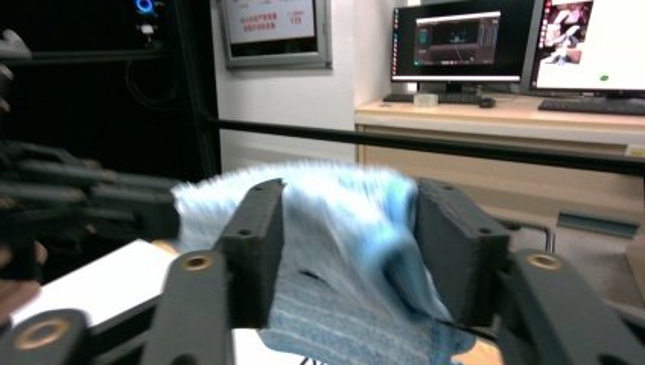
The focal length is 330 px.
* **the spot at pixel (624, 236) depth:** 1113 millimetres
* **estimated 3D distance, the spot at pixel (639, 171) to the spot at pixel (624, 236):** 482 millimetres
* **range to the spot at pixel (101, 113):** 1381 millimetres
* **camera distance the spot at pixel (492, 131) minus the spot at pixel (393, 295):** 1059 millimetres
